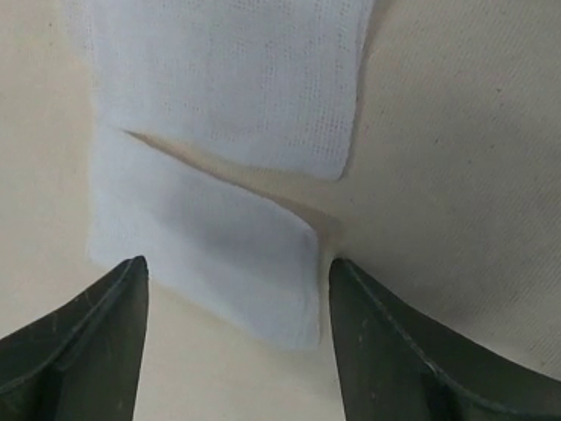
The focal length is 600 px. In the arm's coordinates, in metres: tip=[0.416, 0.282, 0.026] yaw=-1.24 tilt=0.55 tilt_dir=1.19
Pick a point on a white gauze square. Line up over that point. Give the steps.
White gauze square: at (219, 244)
Spot straight below the gripper: (253, 252)
Error right in the image ≈ -0.011 m
Error up in the image ≈ -0.001 m
Image right, in the arm's axes = (cos(yaw), sin(yaw)) = (cos(-1.24), sin(-1.24)) = (0.325, -0.946)
Image up, in the arm's axes = (-sin(yaw), cos(yaw)) = (0.946, 0.325)
Move = error right * image right + error up * image up = -0.011 * (0.325, -0.946) + (-0.001) * (0.946, 0.325) = (-0.005, 0.010) m
New position = tip + move = (0.416, 0.282) + (-0.005, 0.010) = (0.411, 0.292) m
Length of the move = sqrt((-0.005)^2 + 0.010^2) = 0.011 m
Lined up before the move (within 0.02 m)? 0.011 < 0.02, so yes
